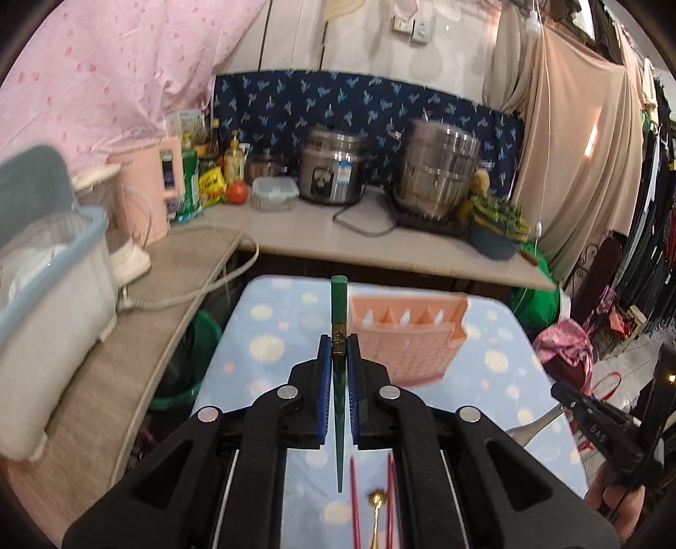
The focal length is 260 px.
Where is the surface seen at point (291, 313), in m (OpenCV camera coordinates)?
(-0.093, 0.078, 0.506)

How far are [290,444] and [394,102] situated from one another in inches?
45.59

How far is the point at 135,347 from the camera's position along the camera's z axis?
290 mm

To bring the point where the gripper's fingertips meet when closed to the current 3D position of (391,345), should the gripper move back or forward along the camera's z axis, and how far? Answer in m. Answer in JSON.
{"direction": "forward", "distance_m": 0.194}

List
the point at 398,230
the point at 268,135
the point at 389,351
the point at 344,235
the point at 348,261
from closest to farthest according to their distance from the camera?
the point at 389,351, the point at 348,261, the point at 344,235, the point at 398,230, the point at 268,135

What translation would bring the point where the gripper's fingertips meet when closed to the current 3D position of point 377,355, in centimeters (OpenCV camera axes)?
(5.3, 7.6, 20.7)

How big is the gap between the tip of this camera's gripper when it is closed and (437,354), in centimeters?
27.8

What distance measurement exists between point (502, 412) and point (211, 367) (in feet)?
1.67

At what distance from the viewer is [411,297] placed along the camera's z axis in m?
0.36

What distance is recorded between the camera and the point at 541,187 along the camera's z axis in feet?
2.86

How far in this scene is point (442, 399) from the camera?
370 millimetres

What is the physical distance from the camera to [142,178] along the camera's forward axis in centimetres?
42.6

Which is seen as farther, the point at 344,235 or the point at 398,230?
the point at 398,230

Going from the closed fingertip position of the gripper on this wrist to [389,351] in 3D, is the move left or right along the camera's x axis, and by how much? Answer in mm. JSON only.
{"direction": "right", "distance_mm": 68}

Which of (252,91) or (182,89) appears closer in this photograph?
(182,89)

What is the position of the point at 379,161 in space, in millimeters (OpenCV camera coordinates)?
(184, -504, 1083)

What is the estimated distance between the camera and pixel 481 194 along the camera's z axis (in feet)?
2.86

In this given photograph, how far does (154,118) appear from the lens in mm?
587

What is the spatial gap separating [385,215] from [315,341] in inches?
23.77

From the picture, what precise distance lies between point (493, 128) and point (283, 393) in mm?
1298

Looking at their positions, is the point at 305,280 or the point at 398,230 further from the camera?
the point at 398,230

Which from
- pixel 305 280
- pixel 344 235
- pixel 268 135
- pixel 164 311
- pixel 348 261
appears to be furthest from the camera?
pixel 268 135

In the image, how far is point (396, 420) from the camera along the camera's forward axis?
0.211ft

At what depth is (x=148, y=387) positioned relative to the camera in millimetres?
250

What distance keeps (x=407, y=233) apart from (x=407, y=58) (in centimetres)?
86.7

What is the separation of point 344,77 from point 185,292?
98.7 cm

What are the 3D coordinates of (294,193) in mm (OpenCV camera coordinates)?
(-140, -257, 791)
